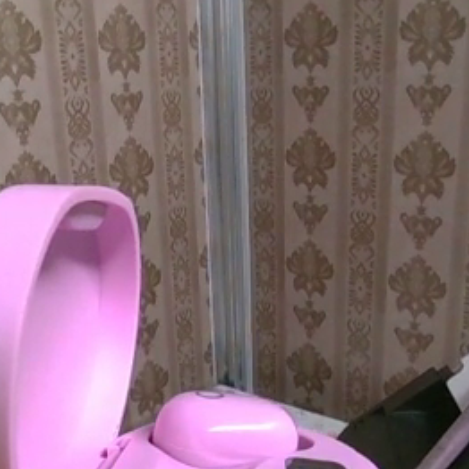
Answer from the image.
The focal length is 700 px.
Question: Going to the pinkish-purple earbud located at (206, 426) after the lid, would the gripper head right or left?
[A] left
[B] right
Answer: B

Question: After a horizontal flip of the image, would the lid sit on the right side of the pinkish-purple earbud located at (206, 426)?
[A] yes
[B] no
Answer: A

